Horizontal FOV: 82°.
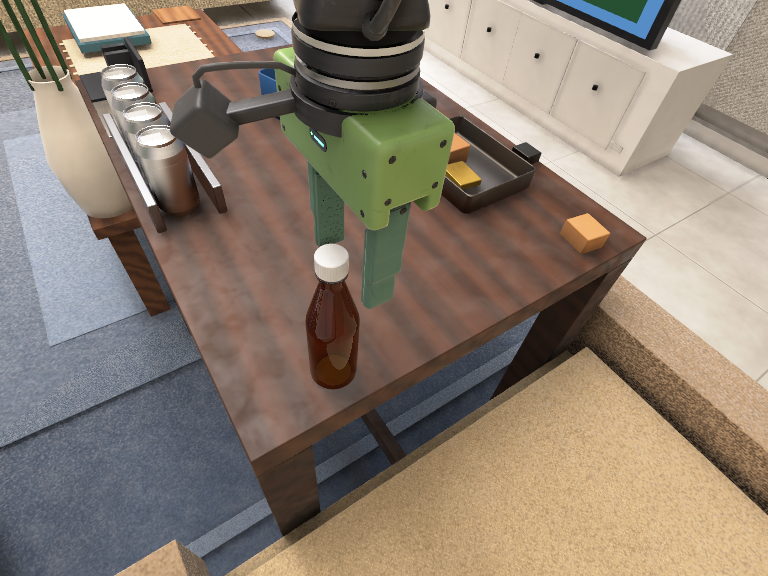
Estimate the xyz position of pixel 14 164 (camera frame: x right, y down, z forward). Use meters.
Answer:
(-1.493, -0.499, 1.782)

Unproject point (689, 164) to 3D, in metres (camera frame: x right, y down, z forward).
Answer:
(1.562, -0.631, 2.255)

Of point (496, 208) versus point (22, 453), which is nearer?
point (496, 208)

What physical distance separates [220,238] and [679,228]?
2014mm

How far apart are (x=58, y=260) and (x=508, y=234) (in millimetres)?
1531

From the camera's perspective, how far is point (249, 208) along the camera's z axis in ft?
2.000

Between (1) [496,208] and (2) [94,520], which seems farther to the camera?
(2) [94,520]

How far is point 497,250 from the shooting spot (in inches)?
23.37

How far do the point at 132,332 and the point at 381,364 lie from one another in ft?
3.754

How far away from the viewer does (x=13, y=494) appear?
103.4 centimetres

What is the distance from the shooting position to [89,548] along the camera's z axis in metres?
0.977

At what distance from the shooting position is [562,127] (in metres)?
2.283

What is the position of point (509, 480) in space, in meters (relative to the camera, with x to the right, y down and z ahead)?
(0.178, 0.273, 0.625)

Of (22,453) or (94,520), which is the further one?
(22,453)

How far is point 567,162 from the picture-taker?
2179 millimetres

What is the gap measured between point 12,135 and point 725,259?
305.7 cm

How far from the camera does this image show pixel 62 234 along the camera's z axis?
155.6cm

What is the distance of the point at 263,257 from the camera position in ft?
1.812

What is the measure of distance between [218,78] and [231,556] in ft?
3.321

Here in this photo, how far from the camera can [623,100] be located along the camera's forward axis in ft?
6.450

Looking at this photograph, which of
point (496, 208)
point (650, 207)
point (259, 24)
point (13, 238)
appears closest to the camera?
point (496, 208)

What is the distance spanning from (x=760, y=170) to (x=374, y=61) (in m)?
2.843

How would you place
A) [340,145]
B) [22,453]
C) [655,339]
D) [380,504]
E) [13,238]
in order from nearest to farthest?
[340,145] → [380,504] → [655,339] → [22,453] → [13,238]
